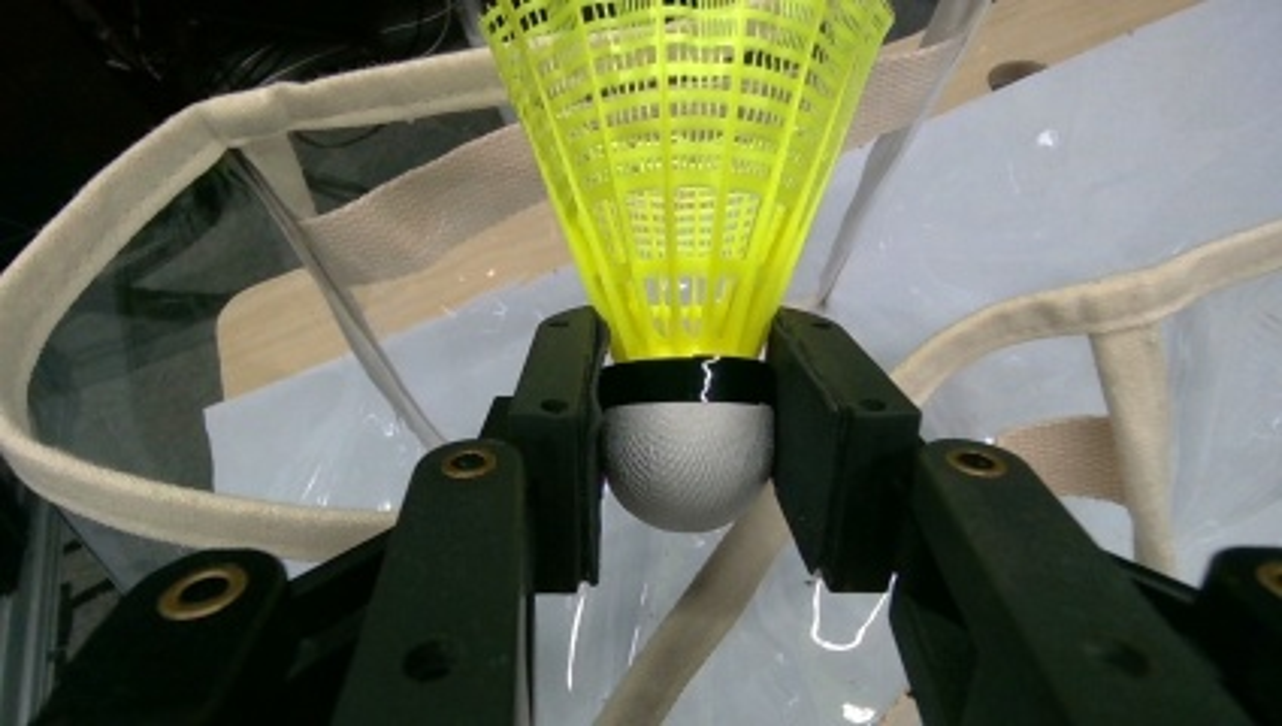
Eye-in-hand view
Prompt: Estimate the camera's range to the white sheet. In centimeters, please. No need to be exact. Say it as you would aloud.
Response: thirty-eight centimetres

